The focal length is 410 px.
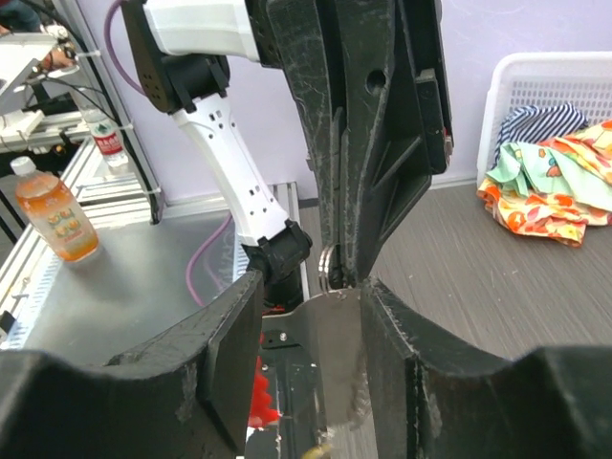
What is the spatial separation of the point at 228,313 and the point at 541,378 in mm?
83

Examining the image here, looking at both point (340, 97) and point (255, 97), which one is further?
point (255, 97)

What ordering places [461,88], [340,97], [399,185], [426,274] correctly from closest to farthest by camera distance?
[340,97] → [399,185] → [426,274] → [461,88]

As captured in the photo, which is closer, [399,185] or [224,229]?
[399,185]

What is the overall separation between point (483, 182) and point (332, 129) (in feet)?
2.153

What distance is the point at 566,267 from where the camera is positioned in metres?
0.646

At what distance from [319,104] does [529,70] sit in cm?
69.3

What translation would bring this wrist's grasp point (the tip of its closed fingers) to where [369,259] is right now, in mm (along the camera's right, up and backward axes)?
(25, 8, -19)

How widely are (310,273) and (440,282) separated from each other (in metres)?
0.216

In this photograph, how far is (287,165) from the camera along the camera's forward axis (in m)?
0.884

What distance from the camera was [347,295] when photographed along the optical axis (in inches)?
6.43

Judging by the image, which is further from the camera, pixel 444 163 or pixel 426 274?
pixel 426 274

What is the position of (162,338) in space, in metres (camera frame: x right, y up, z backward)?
(-0.032, -0.024, -0.091)

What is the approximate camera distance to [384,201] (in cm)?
18.6

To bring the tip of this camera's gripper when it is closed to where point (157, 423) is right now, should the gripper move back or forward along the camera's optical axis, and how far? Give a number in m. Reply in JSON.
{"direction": "back", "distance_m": 0.094}

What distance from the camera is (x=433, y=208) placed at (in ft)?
2.595

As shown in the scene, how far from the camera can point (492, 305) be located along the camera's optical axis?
0.613 metres

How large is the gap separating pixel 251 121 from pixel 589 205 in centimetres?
62.8

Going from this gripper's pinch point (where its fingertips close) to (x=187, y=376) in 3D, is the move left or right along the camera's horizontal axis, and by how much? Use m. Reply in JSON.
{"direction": "left", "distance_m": 0.020}

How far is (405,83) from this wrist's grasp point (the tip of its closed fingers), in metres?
0.096

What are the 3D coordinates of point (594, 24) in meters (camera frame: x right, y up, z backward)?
(0.522, 0.371, -0.728)

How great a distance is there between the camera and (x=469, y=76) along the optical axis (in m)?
0.778

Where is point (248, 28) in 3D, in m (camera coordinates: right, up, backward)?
(-0.045, 0.158, -0.327)

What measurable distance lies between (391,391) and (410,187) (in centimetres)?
13.4

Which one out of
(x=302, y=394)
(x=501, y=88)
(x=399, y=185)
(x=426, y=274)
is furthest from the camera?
(x=501, y=88)

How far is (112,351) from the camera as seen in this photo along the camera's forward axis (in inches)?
25.13

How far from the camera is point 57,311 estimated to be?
2.342 feet
